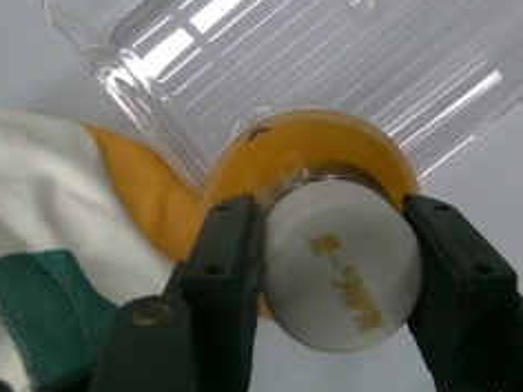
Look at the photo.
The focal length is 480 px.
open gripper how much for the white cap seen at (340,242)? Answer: About 2.9 cm, judging by the image.
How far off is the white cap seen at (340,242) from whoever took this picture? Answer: I'd say 8.6 cm.
